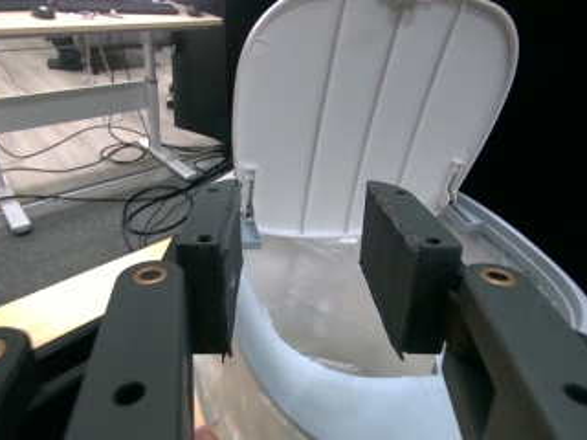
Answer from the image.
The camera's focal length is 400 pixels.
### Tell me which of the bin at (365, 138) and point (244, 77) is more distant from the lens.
The bin at (365, 138), by depth.

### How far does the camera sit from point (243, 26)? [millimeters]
Maybe 1557 millimeters.

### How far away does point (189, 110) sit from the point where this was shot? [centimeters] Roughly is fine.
Depth: 206 centimeters.

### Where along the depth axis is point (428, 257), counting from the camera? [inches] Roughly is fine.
3 inches.

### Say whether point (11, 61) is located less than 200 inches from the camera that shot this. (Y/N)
Y

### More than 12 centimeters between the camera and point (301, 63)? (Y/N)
Y

